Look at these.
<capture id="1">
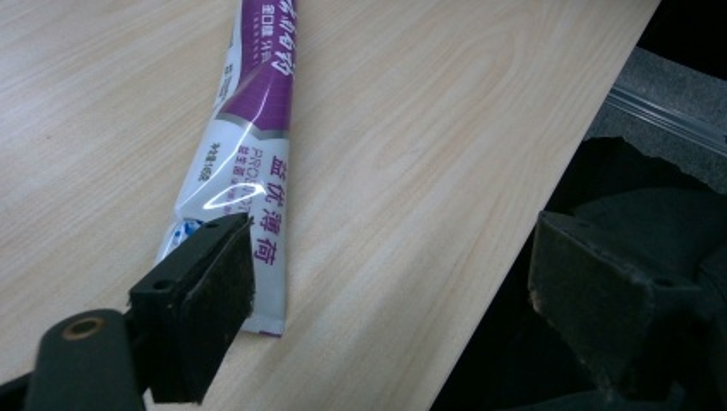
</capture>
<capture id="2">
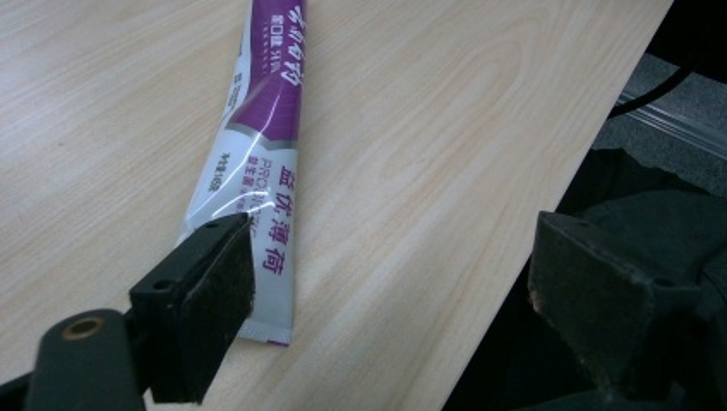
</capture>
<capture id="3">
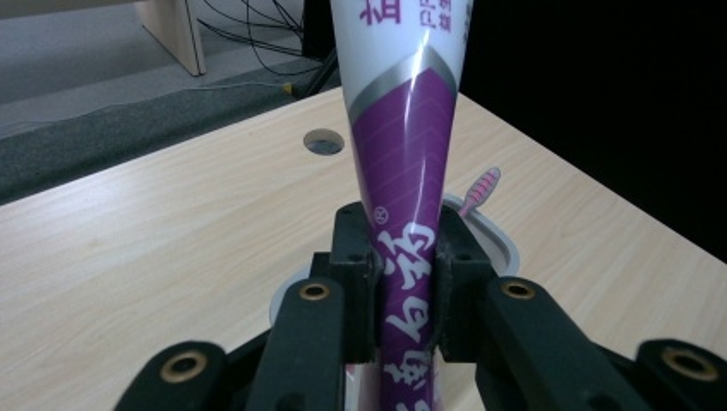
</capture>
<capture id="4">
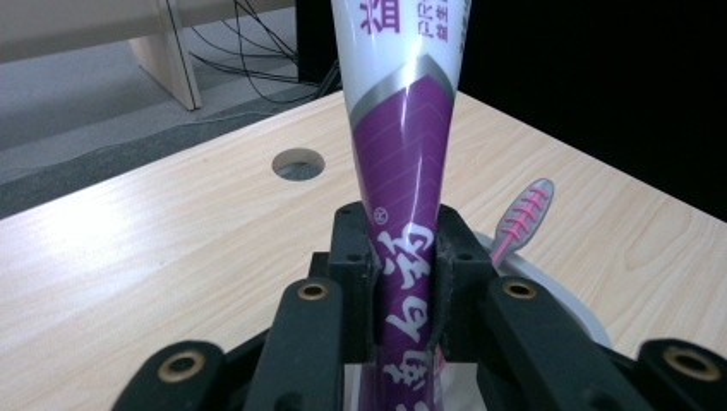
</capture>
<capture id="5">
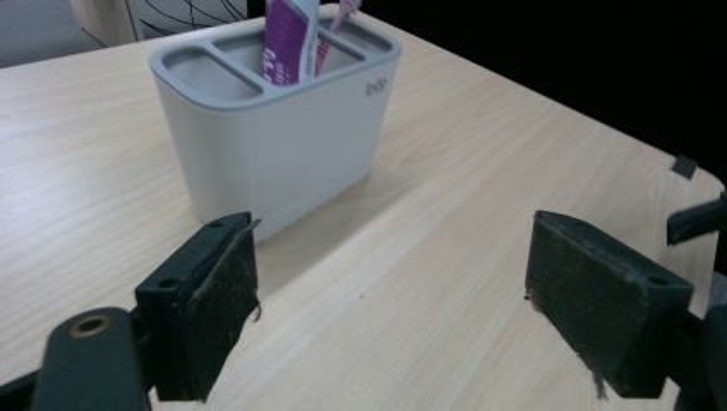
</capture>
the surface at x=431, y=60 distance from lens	52.1 cm
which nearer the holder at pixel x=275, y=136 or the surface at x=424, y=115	the holder at pixel x=275, y=136
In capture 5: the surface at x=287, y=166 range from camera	22.3 cm
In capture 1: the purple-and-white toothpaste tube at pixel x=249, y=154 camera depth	12.7 cm
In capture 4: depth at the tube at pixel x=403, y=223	8.5 cm
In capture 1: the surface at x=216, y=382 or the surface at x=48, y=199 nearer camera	the surface at x=216, y=382
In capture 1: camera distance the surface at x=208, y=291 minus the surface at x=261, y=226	-5.0 cm
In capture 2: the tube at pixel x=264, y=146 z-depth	13.2 cm
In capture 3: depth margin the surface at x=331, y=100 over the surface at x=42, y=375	26.4 cm
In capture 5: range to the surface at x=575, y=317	8.1 cm
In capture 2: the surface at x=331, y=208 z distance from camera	15.1 cm
